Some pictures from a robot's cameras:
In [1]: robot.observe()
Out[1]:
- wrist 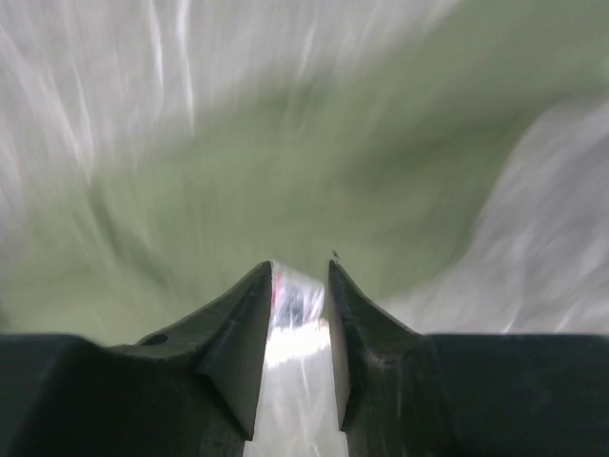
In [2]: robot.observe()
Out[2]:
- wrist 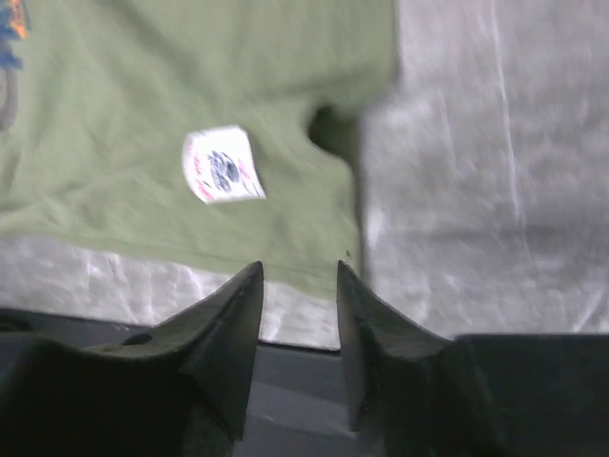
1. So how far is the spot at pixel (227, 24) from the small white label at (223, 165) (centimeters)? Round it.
7 cm
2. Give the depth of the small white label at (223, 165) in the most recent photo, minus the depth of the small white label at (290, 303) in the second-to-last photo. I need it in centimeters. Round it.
-7 cm
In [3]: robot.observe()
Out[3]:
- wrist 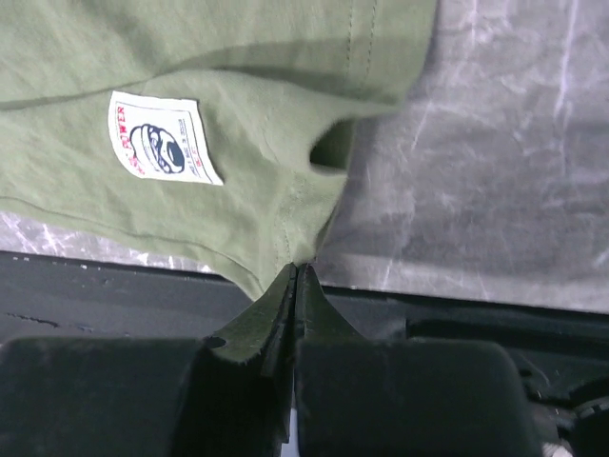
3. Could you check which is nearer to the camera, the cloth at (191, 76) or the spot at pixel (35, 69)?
the cloth at (191, 76)
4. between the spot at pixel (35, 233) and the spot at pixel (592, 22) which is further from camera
the spot at pixel (35, 233)
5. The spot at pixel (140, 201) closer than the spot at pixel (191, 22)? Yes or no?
no
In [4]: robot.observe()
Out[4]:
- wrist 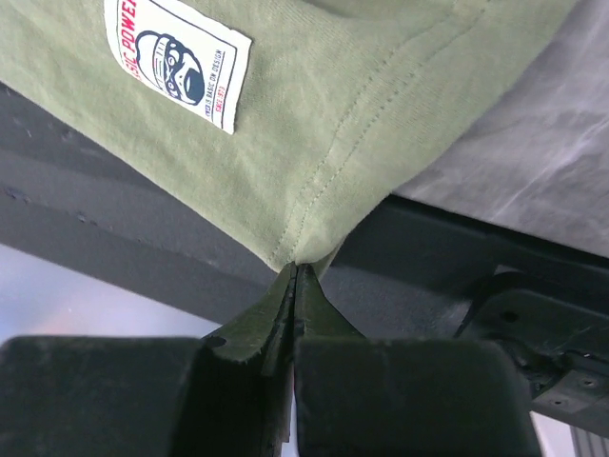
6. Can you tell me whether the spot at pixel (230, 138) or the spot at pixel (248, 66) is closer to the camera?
the spot at pixel (248, 66)
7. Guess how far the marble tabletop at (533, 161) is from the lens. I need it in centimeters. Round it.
11 cm
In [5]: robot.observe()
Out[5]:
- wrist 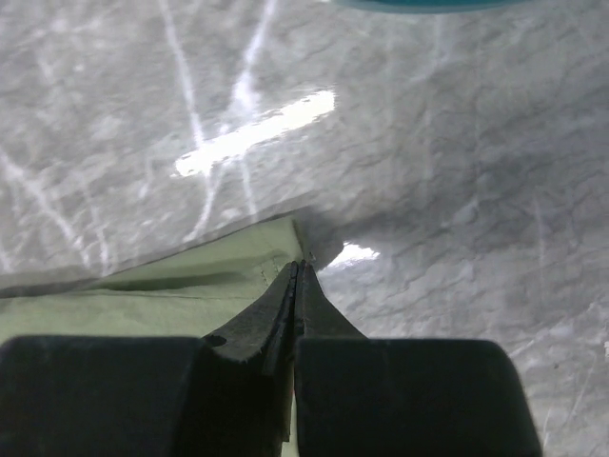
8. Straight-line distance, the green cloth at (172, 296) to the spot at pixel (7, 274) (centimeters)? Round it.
13 cm
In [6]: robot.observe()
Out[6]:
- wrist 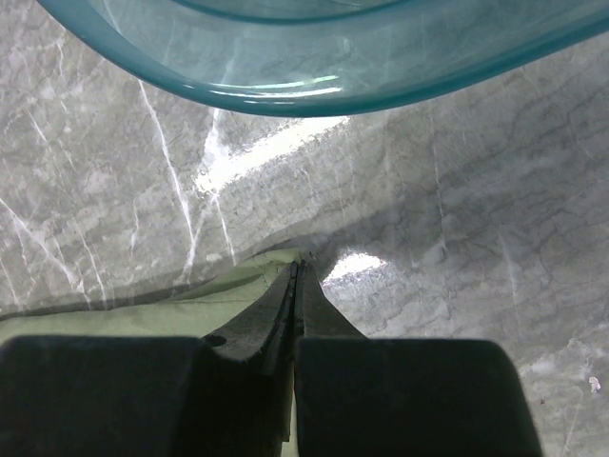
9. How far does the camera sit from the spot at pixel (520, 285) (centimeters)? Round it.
15 cm
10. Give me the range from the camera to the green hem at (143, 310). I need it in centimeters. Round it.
22 cm
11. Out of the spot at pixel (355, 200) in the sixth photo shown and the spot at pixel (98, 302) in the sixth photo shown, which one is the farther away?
the spot at pixel (98, 302) in the sixth photo shown
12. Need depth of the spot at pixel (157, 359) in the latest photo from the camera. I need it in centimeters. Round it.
3 cm
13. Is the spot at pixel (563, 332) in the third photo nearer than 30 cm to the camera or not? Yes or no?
yes
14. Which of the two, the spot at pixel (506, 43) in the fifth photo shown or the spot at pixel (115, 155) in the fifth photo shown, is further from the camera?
the spot at pixel (115, 155) in the fifth photo shown
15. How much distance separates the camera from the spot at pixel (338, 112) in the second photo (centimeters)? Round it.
17 cm
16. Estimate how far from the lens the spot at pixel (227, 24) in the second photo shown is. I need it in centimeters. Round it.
18 cm
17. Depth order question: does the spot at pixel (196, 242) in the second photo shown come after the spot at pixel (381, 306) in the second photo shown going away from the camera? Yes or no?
yes
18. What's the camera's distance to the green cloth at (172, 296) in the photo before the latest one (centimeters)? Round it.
21 cm
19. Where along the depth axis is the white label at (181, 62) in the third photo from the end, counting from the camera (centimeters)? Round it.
12 cm
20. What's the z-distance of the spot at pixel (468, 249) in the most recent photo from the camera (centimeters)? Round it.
15 cm
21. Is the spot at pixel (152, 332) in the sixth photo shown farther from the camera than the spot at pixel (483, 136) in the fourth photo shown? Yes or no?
yes
